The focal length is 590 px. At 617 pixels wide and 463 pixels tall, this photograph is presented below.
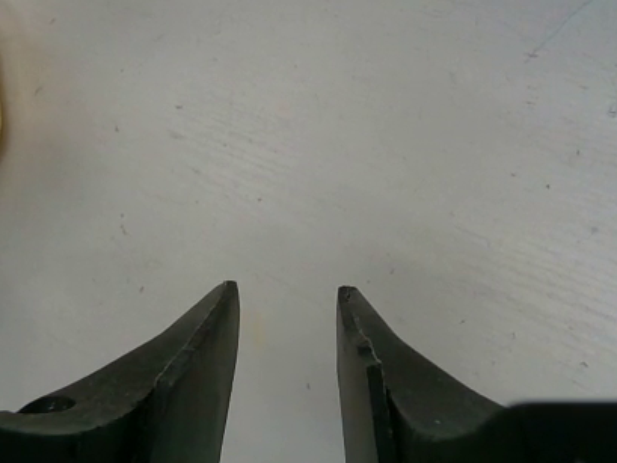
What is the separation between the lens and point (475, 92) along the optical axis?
247mm

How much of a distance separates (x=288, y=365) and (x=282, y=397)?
1.3cm

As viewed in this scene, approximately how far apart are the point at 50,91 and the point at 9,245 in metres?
0.090

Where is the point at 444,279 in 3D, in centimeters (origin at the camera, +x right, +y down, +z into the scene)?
(5.4, 1.9, 23.3)

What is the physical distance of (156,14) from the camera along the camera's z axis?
322mm

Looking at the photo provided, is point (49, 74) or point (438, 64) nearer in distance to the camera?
point (438, 64)

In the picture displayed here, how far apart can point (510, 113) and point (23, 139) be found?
0.861 ft

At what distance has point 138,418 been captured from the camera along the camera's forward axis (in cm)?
6.9

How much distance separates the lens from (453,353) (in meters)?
0.225

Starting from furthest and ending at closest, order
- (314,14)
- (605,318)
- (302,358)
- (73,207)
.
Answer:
(73,207) → (314,14) → (302,358) → (605,318)

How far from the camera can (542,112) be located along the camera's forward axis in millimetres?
236

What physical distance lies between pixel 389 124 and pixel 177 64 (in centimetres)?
12.2

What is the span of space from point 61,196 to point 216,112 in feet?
0.321

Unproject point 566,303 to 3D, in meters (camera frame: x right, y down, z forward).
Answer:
(0.095, 0.027, 0.216)

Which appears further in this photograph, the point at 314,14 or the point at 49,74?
the point at 49,74

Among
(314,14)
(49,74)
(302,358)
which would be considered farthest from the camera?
(49,74)

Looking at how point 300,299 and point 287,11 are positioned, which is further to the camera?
point 287,11

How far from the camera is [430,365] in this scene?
0.310ft

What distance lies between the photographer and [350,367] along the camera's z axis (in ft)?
0.358

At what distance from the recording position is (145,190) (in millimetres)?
295

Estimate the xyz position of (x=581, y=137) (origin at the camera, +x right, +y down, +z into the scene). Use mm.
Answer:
(106, -36, 228)

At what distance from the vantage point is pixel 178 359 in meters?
0.094

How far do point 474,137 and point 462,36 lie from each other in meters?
0.048
